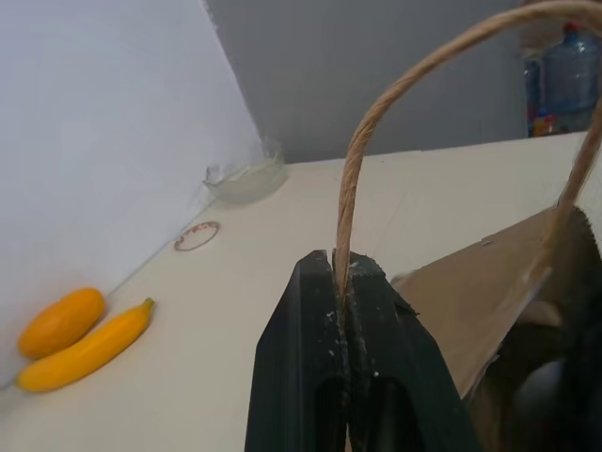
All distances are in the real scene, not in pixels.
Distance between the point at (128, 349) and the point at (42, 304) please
0.184 metres.
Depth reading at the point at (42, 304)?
0.535 metres.
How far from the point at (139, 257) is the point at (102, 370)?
0.245 metres.
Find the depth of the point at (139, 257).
0.651 metres.
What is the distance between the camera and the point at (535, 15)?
0.065 metres.
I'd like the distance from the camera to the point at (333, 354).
0.060 metres.
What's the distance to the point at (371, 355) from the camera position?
0.060 metres.
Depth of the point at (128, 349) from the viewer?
0.457 metres.
